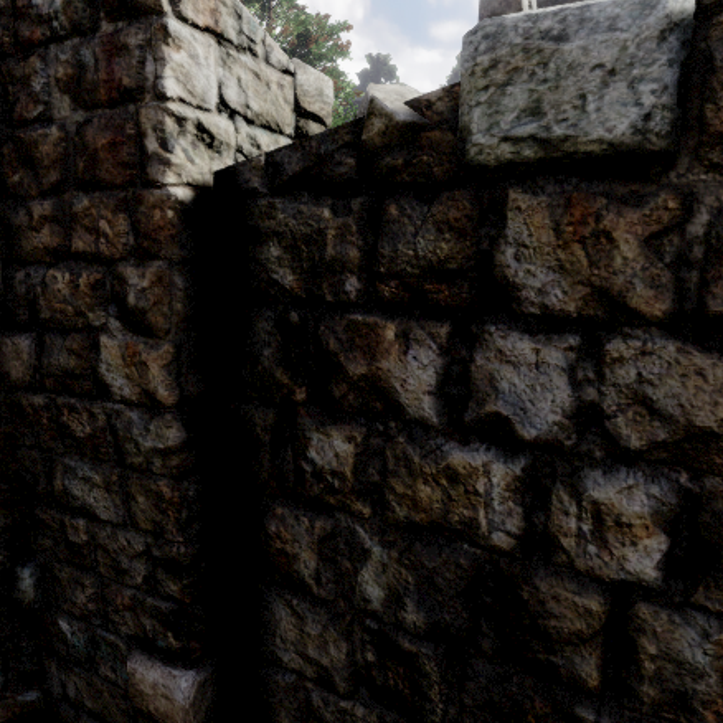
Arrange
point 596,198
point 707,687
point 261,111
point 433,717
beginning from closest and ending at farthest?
1. point 596,198
2. point 707,687
3. point 433,717
4. point 261,111

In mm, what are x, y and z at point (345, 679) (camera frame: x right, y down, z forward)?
(-73, 1530, 2618)

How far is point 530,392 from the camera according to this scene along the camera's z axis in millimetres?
1934

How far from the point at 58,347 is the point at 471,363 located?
2.06m

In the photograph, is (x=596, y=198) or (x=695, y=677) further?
(x=695, y=677)

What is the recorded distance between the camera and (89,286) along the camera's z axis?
8.20 ft

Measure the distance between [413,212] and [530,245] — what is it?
18.2 inches

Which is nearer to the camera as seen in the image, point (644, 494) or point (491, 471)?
point (644, 494)

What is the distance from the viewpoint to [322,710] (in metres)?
2.73

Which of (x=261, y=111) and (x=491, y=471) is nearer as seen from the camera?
(x=491, y=471)

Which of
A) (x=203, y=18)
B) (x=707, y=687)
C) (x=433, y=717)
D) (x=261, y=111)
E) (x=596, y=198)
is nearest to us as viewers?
(x=596, y=198)

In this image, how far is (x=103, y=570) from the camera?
287 centimetres

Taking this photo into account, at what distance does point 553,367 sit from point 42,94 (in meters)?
2.59

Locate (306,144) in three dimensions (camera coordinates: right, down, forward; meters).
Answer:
(-0.23, -0.91, 2.17)

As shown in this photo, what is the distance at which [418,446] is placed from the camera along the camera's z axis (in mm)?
2176

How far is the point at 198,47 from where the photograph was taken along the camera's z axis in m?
2.25

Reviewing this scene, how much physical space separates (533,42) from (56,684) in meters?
4.19

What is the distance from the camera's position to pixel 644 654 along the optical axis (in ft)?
6.36

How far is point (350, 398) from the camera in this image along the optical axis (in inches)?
89.8

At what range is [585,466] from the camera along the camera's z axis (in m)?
1.89

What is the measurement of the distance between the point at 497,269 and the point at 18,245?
239cm

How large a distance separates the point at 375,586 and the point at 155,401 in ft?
4.26

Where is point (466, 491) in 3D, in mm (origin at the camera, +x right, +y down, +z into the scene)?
(419, 510, 2121)
